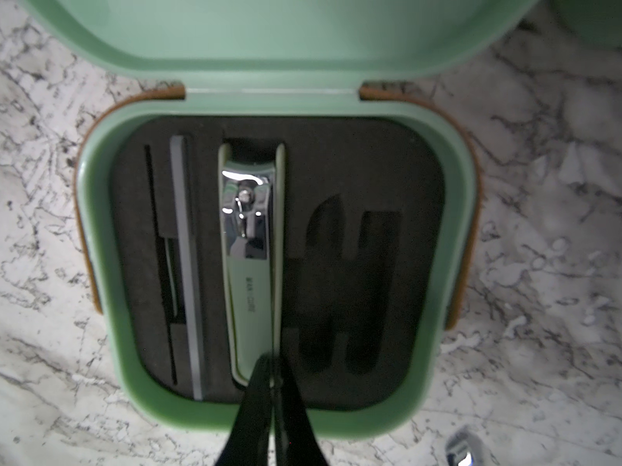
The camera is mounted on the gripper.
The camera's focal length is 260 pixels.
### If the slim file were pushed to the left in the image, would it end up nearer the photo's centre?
No

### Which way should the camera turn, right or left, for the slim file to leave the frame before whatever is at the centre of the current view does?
Right

